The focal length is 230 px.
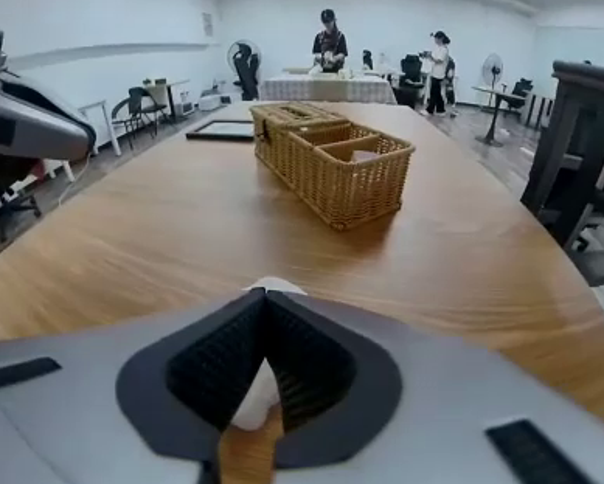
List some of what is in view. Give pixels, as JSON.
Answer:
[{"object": "white container", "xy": [256, 401]}]

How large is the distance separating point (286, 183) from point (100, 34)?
418.8 cm

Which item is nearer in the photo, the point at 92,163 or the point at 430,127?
the point at 430,127

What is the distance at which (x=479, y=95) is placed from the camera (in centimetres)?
452.8

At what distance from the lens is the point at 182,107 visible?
12.880 ft

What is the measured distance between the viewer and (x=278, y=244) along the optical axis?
0.283 m

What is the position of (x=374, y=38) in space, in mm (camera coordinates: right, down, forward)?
(1919, -4608, 4118)

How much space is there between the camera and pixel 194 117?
4022 mm

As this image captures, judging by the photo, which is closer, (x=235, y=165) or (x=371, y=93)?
(x=235, y=165)

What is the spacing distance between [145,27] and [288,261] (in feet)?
16.437

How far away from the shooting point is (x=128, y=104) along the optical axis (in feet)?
8.962

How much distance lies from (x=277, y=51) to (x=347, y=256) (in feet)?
20.975

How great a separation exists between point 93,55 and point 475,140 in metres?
5.919

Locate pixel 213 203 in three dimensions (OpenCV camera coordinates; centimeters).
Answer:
(-13.5, -5.5, 33.8)

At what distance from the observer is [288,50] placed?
452.2 centimetres

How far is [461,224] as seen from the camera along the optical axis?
31.2cm

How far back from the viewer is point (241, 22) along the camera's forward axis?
13.503 ft

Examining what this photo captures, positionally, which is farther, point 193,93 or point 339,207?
point 193,93
